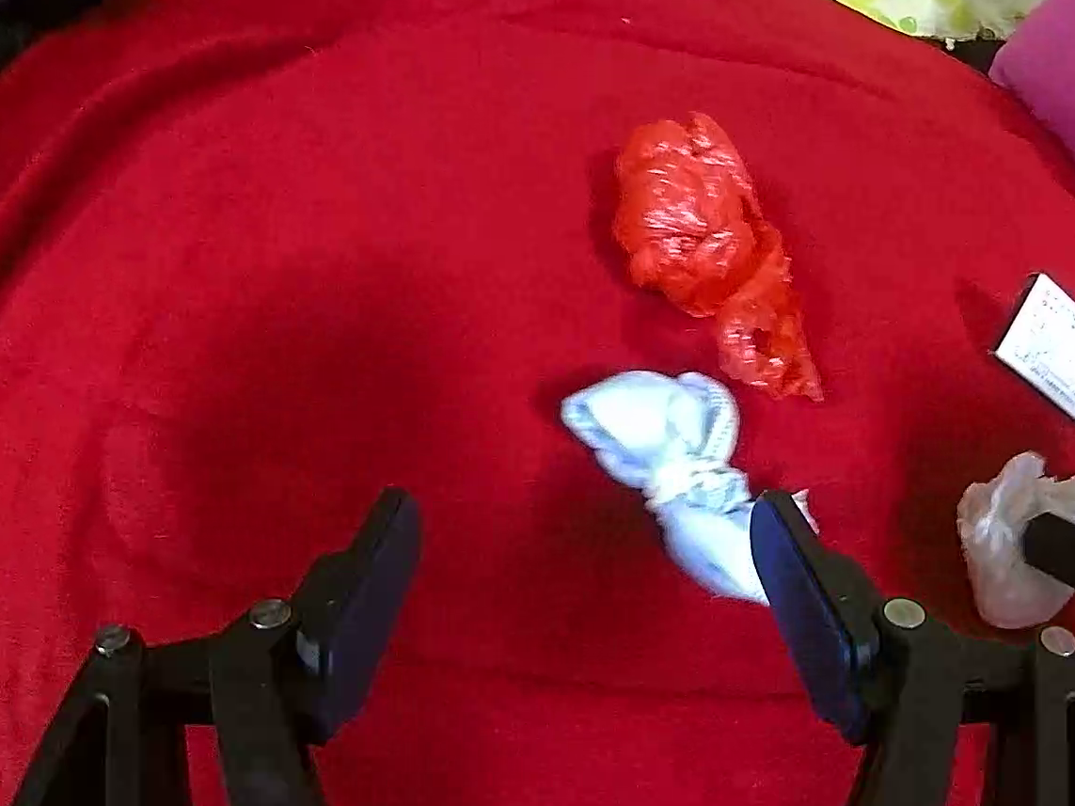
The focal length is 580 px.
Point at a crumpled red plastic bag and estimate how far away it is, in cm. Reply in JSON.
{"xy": [701, 241], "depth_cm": 20.0}
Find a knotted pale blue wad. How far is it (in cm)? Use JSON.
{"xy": [663, 448], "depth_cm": 16.8}
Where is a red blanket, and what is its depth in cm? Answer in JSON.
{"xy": [226, 230], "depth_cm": 21.3}
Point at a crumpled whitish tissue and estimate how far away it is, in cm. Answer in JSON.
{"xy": [1015, 530], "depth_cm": 14.4}
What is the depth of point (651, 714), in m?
0.139
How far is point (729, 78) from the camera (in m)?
0.330
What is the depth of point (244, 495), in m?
0.155
